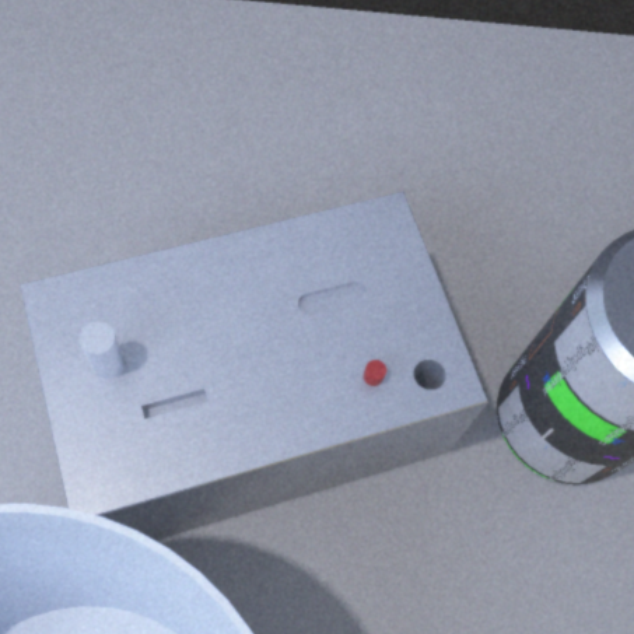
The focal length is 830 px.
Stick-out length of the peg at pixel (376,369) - 7mm
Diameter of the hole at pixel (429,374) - 12mm
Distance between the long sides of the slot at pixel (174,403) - 5mm
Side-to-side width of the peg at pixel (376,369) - 8mm
